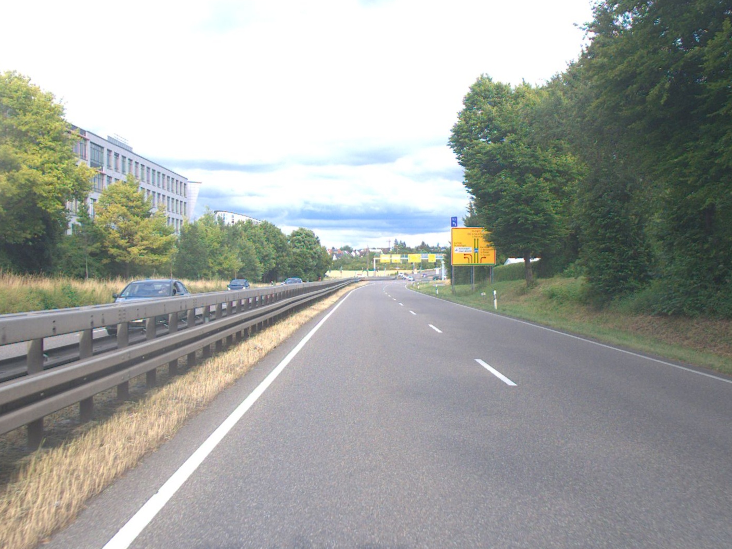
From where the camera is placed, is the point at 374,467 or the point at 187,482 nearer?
the point at 187,482

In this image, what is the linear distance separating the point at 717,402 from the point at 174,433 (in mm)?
6714

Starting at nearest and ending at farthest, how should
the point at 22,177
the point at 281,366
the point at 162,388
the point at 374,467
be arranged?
the point at 374,467 < the point at 162,388 < the point at 281,366 < the point at 22,177

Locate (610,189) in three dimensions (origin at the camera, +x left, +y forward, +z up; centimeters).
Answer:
(-1059, 3628, 351)

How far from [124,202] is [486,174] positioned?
3975 cm

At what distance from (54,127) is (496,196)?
27.3m

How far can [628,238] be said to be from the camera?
33.9 metres

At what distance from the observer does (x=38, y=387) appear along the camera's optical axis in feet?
20.5

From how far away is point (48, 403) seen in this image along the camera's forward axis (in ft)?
21.2

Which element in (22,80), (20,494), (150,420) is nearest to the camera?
(20,494)

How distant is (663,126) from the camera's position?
955 inches

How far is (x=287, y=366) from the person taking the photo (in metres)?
14.5

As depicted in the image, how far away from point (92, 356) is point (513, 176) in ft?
149

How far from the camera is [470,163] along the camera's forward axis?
53122 millimetres

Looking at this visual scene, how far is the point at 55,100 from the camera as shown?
166ft

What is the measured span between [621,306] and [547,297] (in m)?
14.6

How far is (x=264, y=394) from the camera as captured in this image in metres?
11.0

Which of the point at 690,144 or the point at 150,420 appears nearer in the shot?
the point at 150,420

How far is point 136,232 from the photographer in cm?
7882

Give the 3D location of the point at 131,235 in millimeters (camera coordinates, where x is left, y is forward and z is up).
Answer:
(22262, 79961, 3532)

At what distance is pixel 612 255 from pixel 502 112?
21.5 m

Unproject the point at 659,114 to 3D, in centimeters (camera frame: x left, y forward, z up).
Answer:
(-814, 2315, 422)

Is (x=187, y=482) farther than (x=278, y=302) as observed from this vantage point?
No
